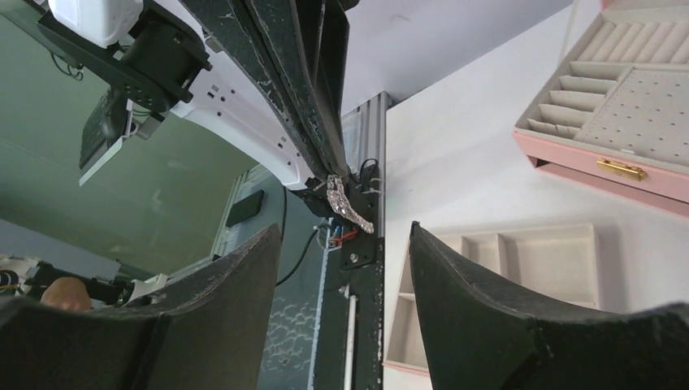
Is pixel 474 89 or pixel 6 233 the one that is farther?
pixel 6 233

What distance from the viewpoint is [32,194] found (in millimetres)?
1458

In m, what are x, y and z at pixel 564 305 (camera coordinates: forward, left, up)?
(0.072, -0.045, -0.023)

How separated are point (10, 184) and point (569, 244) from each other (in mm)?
1918

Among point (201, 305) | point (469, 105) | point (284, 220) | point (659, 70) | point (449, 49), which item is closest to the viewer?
point (201, 305)

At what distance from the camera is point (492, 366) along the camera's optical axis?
6.6cm

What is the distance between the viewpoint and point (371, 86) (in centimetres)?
77.4

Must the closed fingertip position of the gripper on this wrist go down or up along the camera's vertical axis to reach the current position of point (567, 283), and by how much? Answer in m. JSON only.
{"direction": "down", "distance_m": 0.073}

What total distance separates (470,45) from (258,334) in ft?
2.31

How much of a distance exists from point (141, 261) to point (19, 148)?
801 millimetres

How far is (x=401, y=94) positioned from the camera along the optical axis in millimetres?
784

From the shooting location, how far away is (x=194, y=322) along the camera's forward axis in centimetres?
6.5

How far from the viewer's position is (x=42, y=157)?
1.31 metres

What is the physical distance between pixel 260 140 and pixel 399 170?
262 mm

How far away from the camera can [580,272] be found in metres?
0.35

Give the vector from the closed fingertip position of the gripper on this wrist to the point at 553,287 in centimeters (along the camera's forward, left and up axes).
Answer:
(20.7, -21.3, -7.8)

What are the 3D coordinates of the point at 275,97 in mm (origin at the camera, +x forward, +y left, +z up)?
(128, 26, 36)

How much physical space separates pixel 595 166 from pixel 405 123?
0.38 m

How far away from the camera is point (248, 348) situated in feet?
0.33

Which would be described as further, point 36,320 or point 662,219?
point 662,219

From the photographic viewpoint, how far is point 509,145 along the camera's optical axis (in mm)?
486

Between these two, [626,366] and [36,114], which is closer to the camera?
[626,366]

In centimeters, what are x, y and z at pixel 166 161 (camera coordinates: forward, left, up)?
(138.7, 72.2, 13.5)

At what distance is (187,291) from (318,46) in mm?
118

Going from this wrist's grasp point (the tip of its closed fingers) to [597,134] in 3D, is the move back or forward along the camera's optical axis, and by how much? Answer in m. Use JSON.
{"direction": "forward", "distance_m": 0.180}

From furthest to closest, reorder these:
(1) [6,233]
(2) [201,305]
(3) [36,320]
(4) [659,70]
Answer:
(1) [6,233]
(4) [659,70]
(2) [201,305]
(3) [36,320]

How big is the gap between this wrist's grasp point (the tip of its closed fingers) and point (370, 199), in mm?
464
